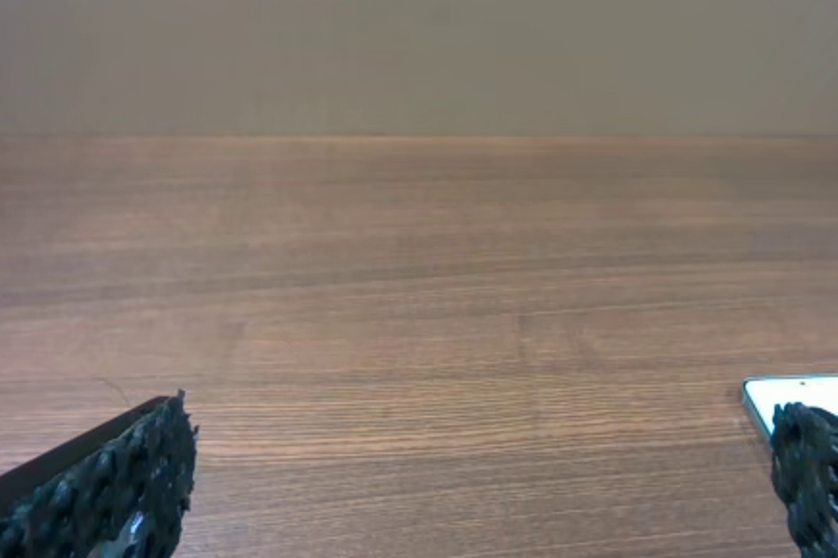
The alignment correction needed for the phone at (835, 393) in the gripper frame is 18.2 cm right and 16.1 cm down.
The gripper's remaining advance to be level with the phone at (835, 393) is 18.6 cm.
